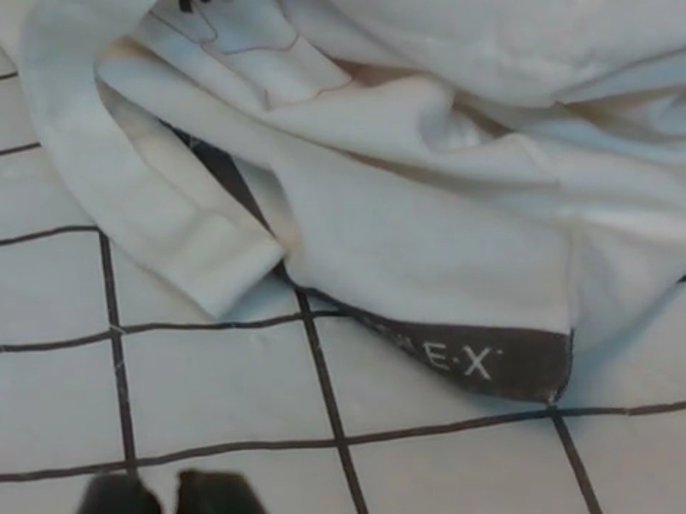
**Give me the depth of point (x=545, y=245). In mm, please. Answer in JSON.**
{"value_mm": 340}

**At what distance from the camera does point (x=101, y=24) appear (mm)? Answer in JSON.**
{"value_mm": 361}

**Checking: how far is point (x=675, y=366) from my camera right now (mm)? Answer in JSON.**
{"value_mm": 346}

